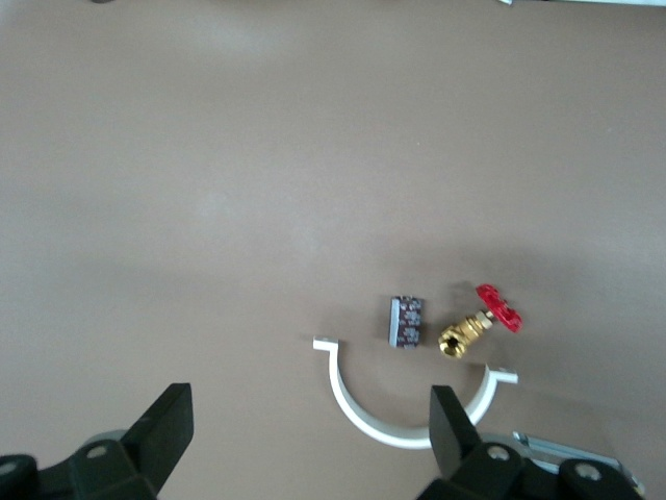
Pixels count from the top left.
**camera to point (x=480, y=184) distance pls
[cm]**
~39.4 cm

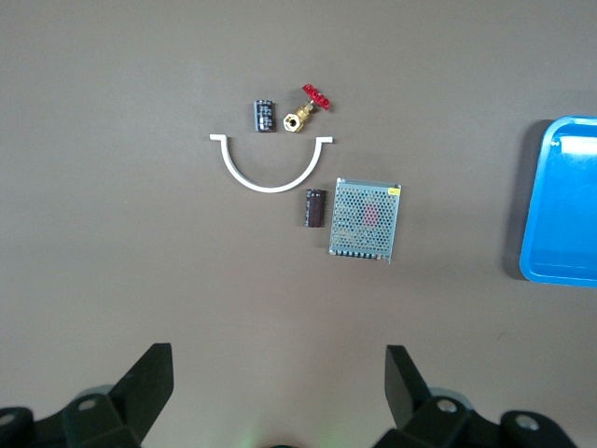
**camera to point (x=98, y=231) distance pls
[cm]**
~64.5 cm

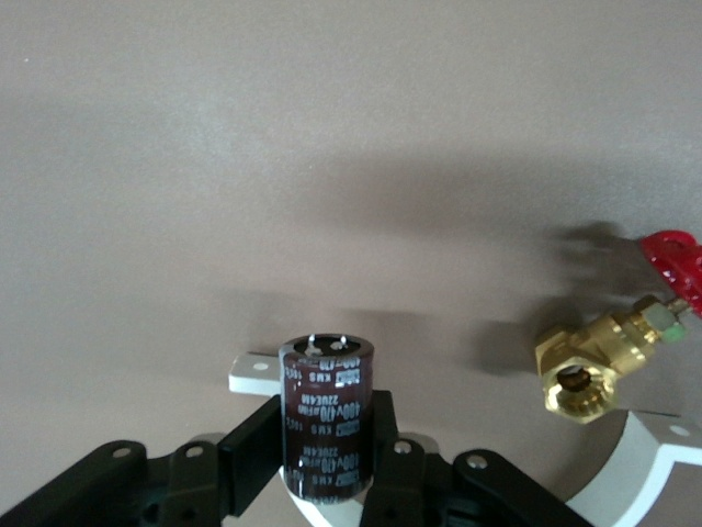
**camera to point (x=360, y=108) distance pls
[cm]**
~16.9 cm

